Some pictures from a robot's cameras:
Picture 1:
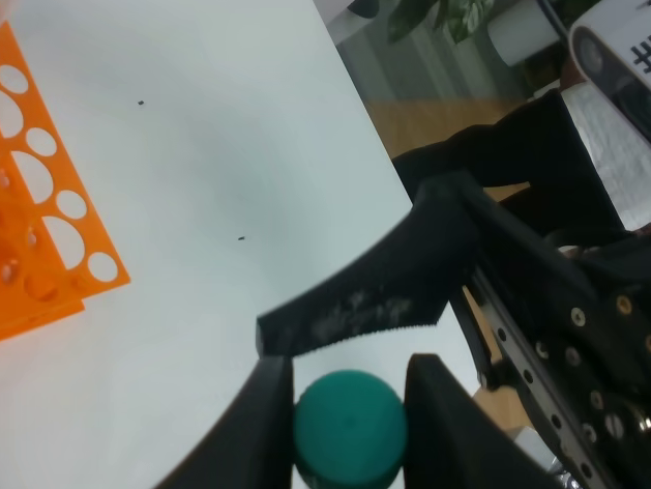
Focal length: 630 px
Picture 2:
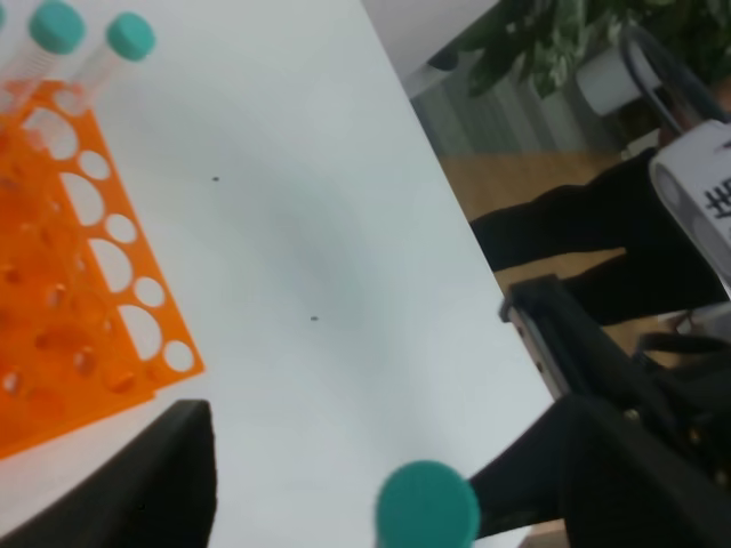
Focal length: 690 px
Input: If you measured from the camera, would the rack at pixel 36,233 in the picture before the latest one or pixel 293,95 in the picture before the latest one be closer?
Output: Of the two, the rack at pixel 36,233 in the picture before the latest one and pixel 293,95 in the picture before the latest one, the one nearest the camera is the rack at pixel 36,233 in the picture before the latest one.
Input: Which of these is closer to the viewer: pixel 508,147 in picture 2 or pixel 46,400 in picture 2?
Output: Looking at pixel 508,147 in picture 2 and pixel 46,400 in picture 2, what sits nearer the lens is pixel 46,400 in picture 2.
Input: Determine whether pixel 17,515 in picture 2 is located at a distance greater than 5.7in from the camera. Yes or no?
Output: Yes
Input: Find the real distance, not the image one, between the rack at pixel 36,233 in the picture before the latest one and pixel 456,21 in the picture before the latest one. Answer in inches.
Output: The Euclidean distance from the rack at pixel 36,233 in the picture before the latest one to pixel 456,21 in the picture before the latest one measures 51in.
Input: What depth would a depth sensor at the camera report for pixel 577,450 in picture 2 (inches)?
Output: The image puts pixel 577,450 in picture 2 at a depth of 5in.
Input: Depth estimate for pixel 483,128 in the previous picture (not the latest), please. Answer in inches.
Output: The scene depth at pixel 483,128 in the previous picture (not the latest) is 57in.
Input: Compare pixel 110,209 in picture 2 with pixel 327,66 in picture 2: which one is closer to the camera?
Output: Between pixel 327,66 in picture 2 and pixel 110,209 in picture 2, the nearer to the camera turns out to be pixel 110,209 in picture 2.
